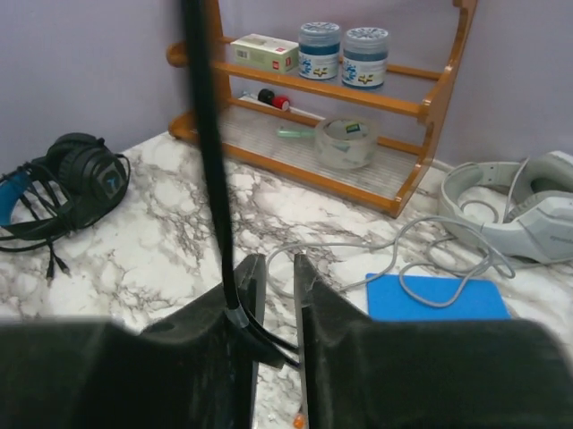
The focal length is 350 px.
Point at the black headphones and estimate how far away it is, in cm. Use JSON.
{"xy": [90, 174], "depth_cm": 51.7}
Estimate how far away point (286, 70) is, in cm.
56.9
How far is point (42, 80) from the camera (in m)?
0.606
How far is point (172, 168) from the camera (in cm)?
66.2
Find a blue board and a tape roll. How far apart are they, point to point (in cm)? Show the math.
Blue board: at (480, 301), depth: about 41.7 cm
Tape roll: at (354, 142), depth: about 58.7 cm
Gap across the image: about 25.6 cm
Depth gap = 58.7 - 41.7 = 17.0 cm
Distance = sqrt(gap across the image^2 + depth gap^2) = sqrt(25.6^2 + 17.0^2) = 30.7 cm
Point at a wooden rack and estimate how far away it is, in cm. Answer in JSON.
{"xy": [385, 185], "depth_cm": 57.3}
